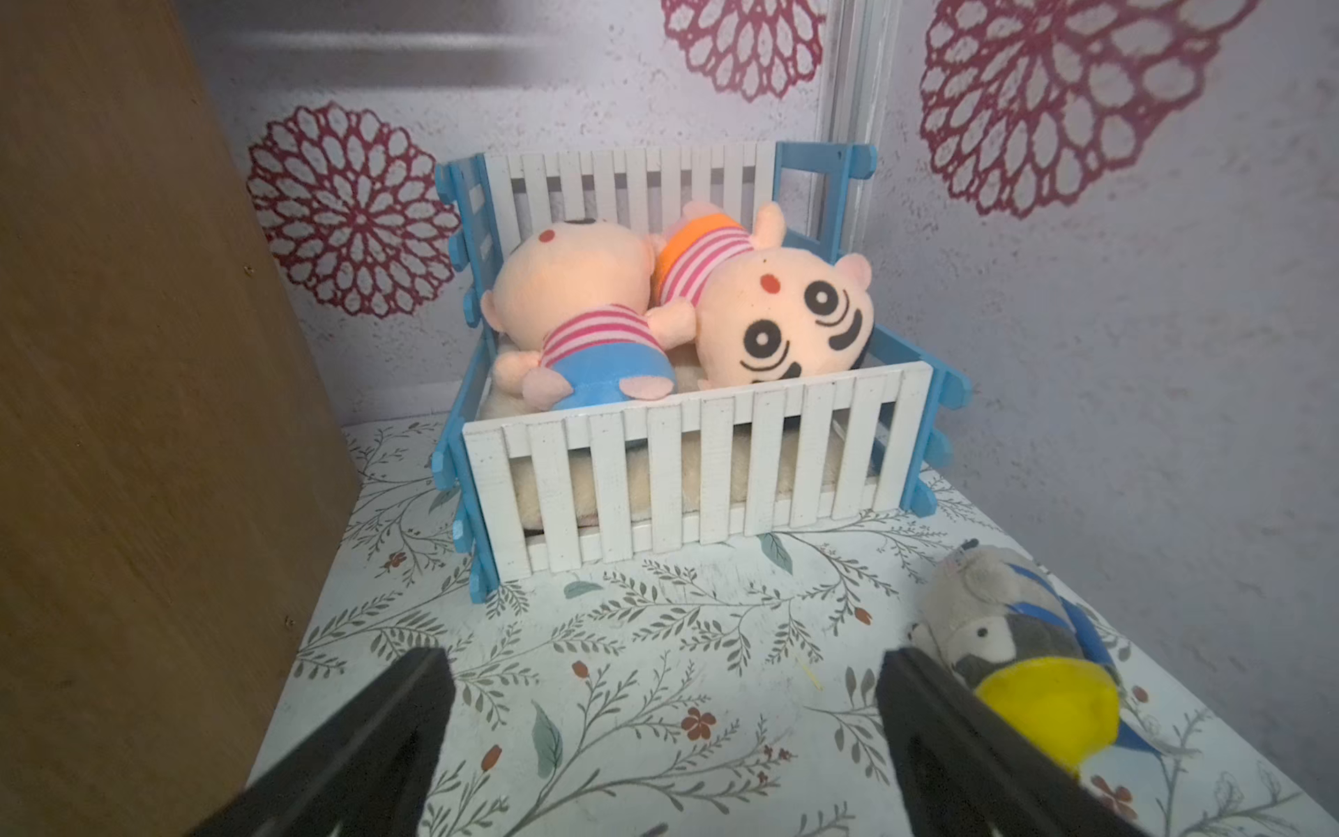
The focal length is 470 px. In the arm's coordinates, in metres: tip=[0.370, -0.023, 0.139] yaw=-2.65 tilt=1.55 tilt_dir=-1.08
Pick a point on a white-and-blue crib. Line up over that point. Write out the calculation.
White-and-blue crib: at (695, 464)
Spot straight below the gripper: below the image
Gap right in the image ≈ 0.017 m
Gap up in the image ≈ 0.175 m
Image right, in the arm's axes = (cos(yaw), sin(yaw)) = (cos(-2.65), sin(-2.65)) = (-0.882, -0.472)
Image up, in the arm's axes = (-sin(yaw), cos(yaw)) = (0.472, -0.882)
Move = gap right · image right + gap up · image up = 0.017 · (-0.882, -0.472) + 0.175 · (0.472, -0.882) = (0.068, -0.162) m
Target = tip + move = (0.370, -0.023) + (0.068, -0.162) = (0.438, -0.185) m
Distance to move = √(0.068² + (-0.162)²) = 0.176 m
Lined up before the move (within 0.02 m)? 0.176 ≥ 0.02, so no
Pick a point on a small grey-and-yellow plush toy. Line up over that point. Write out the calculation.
Small grey-and-yellow plush toy: at (1030, 668)
Spot straight below the gripper: below the image
Gap right in the image ≈ 0.138 m
Gap up in the image ≈ 0.057 m
Image right, in the arm's axes = (cos(yaw), sin(yaw)) = (cos(-2.65), sin(-2.65)) = (-0.882, -0.472)
Image up, in the arm's axes = (-sin(yaw), cos(yaw)) = (0.472, -0.882)
Move = gap right · image right + gap up · image up = 0.138 · (-0.882, -0.472) + 0.057 · (0.472, -0.882) = (-0.095, -0.115) m
Target = tip + move = (0.370, -0.023) + (-0.095, -0.115) = (0.275, -0.138) m
Distance to move = √((-0.095)² + (-0.115)²) = 0.149 m
Lined up before the move (within 0.02 m)? 0.149 ≥ 0.02, so no
